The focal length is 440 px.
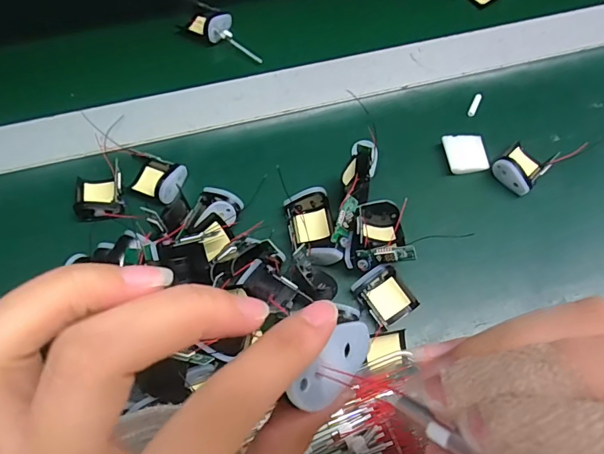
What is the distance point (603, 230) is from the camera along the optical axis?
357mm

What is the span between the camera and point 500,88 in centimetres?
41.7

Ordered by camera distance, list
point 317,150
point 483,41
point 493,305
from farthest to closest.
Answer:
point 483,41, point 317,150, point 493,305

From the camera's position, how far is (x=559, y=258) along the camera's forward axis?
0.353m

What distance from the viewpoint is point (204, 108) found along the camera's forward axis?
1.383 feet

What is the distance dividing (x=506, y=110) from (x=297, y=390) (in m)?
0.386

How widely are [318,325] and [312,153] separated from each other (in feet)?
0.963

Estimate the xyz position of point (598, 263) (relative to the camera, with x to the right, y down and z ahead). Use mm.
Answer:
(243, 30, 346)

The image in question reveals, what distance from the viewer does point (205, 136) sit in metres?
0.409

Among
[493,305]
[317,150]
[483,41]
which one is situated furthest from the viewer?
[483,41]

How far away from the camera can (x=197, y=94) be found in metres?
0.432

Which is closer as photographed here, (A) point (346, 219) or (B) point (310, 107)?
(A) point (346, 219)

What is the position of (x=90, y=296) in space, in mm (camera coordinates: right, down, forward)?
(-49, 17, 104)

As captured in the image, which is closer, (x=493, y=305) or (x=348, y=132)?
(x=493, y=305)

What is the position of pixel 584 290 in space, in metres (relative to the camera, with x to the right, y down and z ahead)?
(0.223, 0.050, 0.332)

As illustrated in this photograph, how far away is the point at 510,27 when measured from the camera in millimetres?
463

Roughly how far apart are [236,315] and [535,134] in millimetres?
390

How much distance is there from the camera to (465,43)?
0.440 m

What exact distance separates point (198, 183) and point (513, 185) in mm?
269

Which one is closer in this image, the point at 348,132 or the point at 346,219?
the point at 346,219

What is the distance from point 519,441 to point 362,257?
10.07 inches

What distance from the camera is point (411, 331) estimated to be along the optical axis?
329 millimetres

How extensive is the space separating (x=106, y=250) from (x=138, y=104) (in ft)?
0.494
